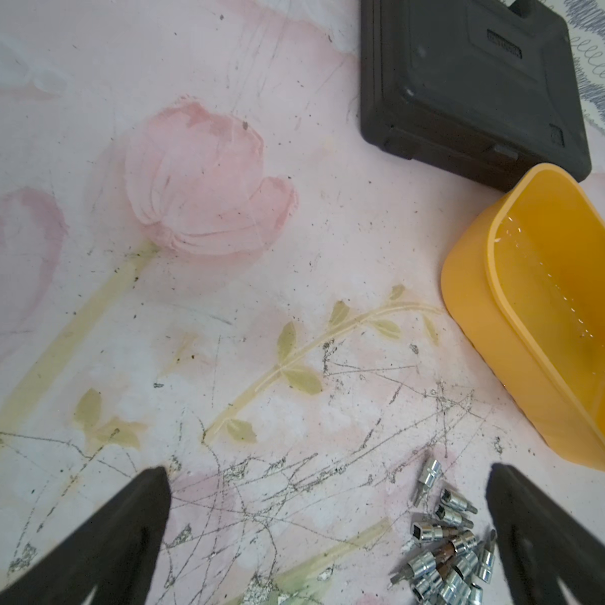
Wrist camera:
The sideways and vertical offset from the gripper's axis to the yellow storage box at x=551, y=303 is 235 millimeters to the right and 81 millimeters down.
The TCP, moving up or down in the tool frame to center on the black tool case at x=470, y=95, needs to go 99 millimeters up.
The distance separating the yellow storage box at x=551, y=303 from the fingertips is 354 millimeters.
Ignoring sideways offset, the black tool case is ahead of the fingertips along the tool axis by 242 millimeters.
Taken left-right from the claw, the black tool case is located 112 millimeters to the right.
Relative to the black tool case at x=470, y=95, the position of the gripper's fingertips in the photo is lower.
